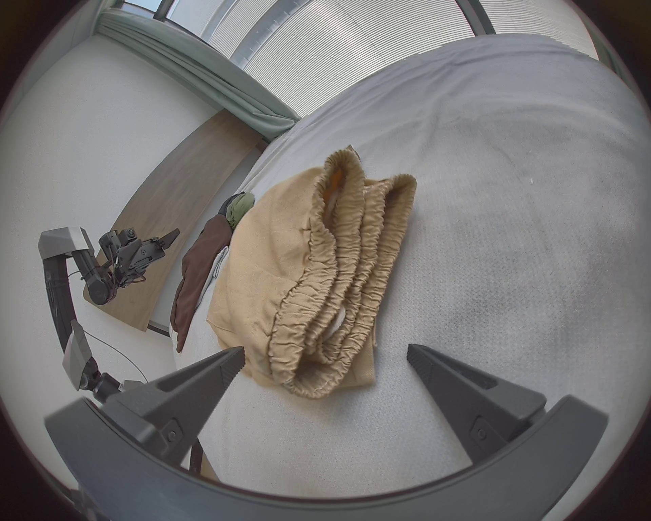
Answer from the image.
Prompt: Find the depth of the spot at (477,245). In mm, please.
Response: 78 millimeters

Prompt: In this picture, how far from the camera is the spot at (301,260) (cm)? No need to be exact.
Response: 13 centimeters

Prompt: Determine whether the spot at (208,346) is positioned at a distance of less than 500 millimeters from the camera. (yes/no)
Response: yes

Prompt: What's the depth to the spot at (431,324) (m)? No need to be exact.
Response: 0.08 meters

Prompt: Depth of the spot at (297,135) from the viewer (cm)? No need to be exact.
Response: 61 centimeters

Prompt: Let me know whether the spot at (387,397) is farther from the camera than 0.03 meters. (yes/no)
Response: yes

